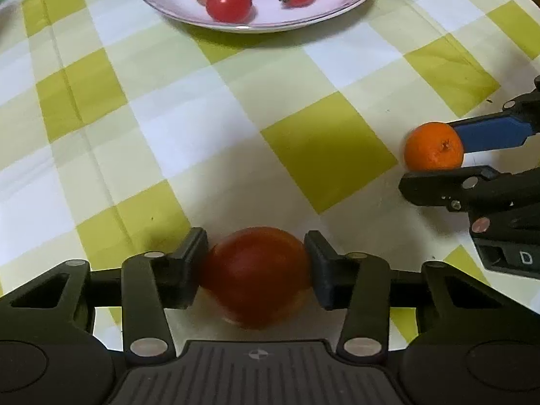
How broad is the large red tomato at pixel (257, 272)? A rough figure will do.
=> Approximately 4 cm
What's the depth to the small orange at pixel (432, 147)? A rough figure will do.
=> Approximately 17 cm
